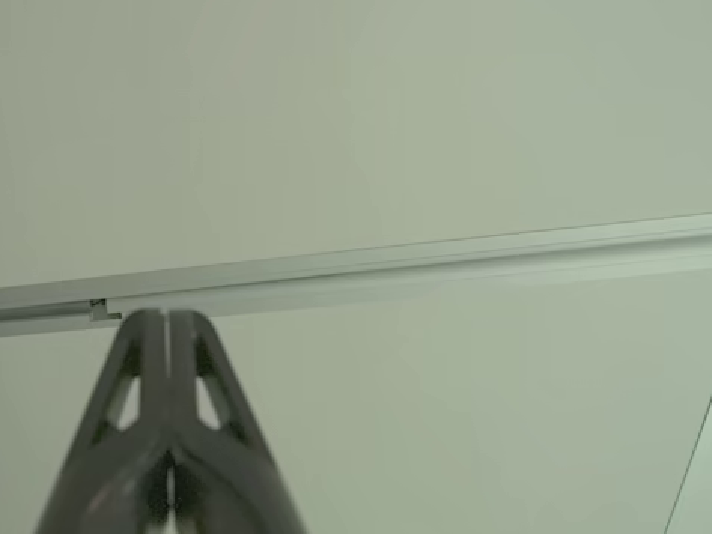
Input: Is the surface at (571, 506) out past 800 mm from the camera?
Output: yes
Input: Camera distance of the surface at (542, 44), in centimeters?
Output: 76.7 cm
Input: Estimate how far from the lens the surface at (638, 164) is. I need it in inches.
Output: 34.1 in
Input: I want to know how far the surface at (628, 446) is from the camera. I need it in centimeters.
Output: 109.6 cm
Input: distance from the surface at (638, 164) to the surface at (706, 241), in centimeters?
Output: 15.1 cm
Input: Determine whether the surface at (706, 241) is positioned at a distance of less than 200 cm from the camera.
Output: yes
